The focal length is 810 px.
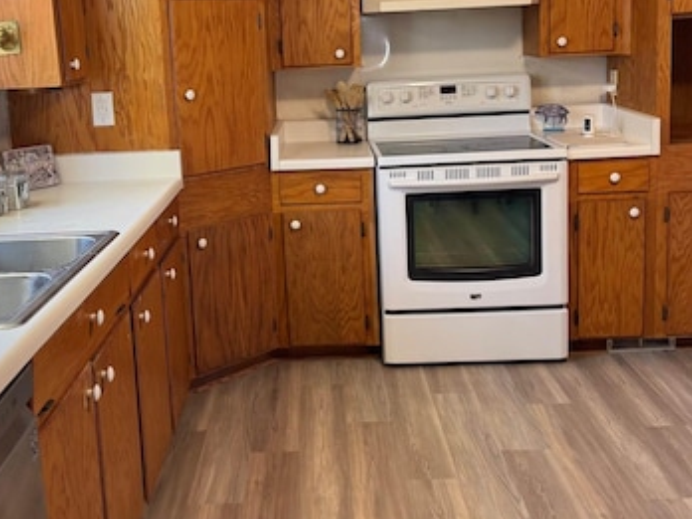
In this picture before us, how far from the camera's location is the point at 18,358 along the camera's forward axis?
4.47 feet

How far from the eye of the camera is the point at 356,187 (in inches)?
133

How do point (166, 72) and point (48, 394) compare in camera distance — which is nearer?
point (48, 394)

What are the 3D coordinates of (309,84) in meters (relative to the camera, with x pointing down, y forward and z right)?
(-0.85, 3.87, -0.18)

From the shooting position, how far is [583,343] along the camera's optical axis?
11.9 ft

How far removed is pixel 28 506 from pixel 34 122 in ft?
6.08

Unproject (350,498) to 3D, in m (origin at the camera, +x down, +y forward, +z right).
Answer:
(0.71, 2.54, 0.01)

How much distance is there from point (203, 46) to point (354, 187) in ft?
2.84

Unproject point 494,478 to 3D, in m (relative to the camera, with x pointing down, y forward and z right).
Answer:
(0.67, 2.64, 0.45)

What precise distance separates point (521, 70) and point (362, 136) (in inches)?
32.8

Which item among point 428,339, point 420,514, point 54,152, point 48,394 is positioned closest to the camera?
point 48,394

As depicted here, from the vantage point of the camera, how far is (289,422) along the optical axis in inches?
119

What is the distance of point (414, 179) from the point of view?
3262mm

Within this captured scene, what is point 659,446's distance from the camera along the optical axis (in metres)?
2.82

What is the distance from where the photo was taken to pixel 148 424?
2.40 metres

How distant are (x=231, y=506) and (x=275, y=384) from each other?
34.0 inches

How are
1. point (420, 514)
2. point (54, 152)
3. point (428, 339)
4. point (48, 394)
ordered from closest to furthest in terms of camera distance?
point (48, 394) → point (420, 514) → point (54, 152) → point (428, 339)

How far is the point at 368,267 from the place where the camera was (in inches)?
136

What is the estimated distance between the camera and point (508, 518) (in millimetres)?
2437

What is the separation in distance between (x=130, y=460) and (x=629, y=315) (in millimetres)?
2249

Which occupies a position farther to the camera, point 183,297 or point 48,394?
point 183,297

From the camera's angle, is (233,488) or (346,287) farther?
(346,287)

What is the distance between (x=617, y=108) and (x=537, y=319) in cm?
109
